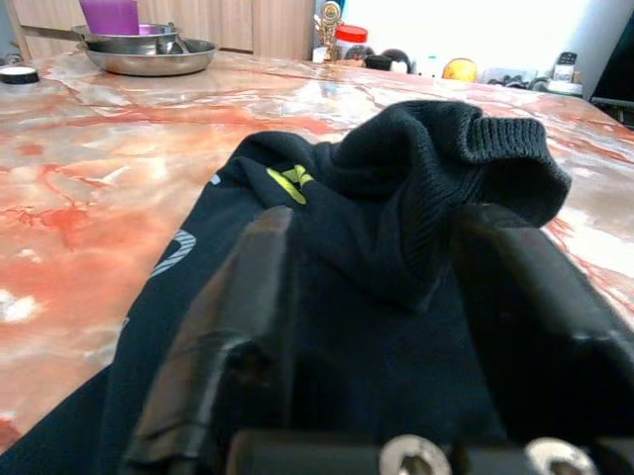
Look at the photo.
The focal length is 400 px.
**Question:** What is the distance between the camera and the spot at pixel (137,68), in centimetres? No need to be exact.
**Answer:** I'd estimate 56 centimetres.

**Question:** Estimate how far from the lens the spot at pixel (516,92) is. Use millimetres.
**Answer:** 699 millimetres or so.

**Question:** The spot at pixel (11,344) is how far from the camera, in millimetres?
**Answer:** 171 millimetres.

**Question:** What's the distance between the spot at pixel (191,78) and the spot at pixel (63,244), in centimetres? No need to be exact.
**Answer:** I get 42 centimetres.

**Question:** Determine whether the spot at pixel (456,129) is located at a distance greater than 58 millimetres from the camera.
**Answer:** Yes

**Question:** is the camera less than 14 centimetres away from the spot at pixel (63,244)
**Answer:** No

